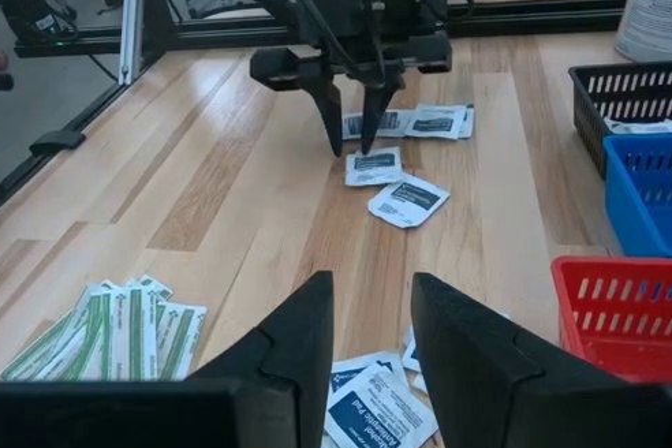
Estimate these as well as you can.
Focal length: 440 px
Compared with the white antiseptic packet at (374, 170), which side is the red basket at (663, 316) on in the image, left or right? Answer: right
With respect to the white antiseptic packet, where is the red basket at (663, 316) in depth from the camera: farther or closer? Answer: closer
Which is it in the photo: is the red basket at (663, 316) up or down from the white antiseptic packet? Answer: down
